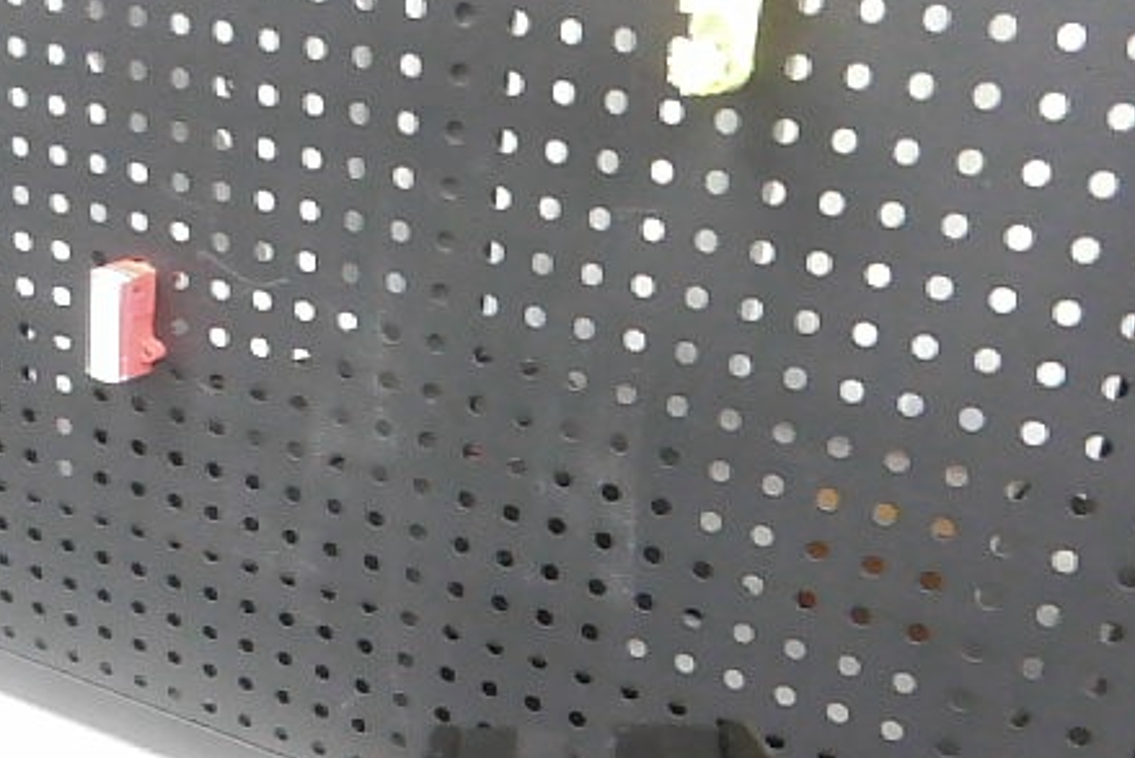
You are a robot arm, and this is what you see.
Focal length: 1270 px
Say the depth of the red-topped switch.
Answer:
approx. 41.8 cm
Can u tell how long the red-topped switch is
Answer:
approx. 3.8 cm
Quick one: is the red-topped switch under 0.8 cm wide? Reply YES or NO.
Answer:
NO
